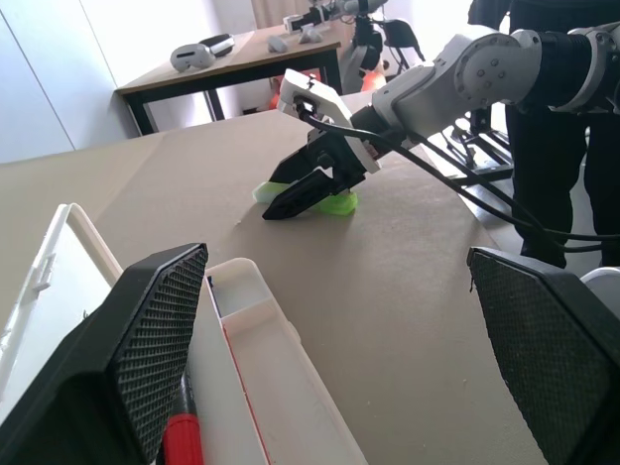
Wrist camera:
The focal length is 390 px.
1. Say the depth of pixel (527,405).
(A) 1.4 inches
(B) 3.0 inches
(B)
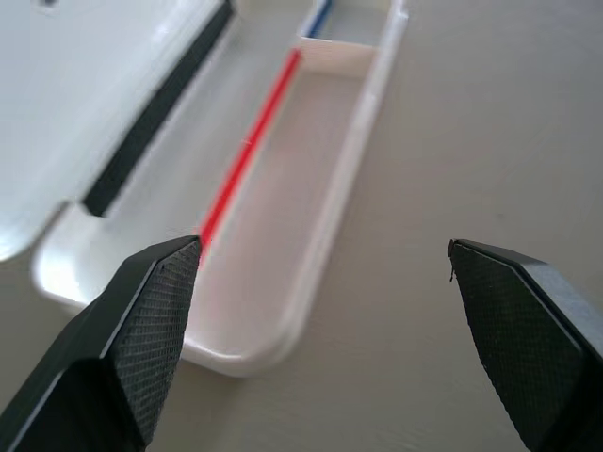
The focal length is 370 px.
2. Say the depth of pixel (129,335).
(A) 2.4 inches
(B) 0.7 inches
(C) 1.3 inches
(A)
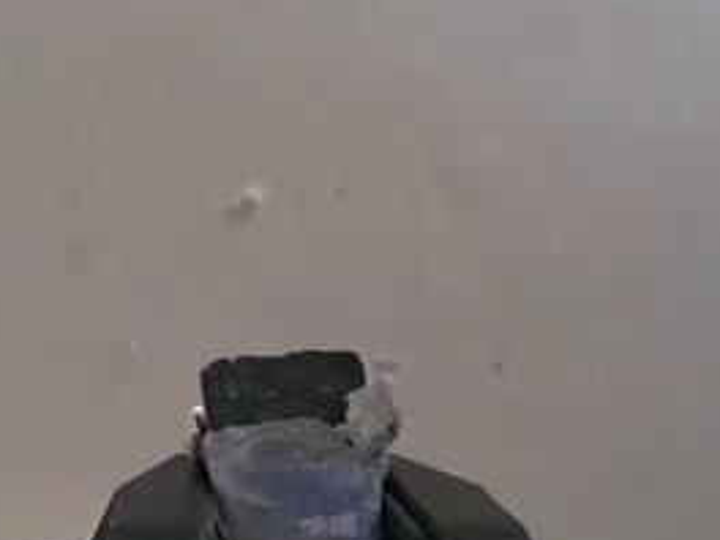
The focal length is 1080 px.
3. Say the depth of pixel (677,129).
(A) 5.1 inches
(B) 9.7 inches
(B)
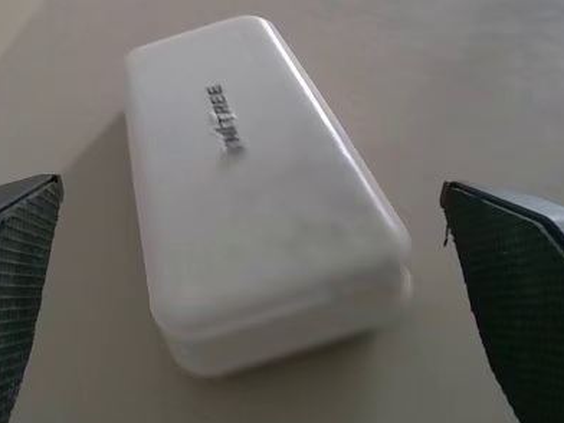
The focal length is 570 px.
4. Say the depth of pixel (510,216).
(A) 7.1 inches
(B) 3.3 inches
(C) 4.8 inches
(B)
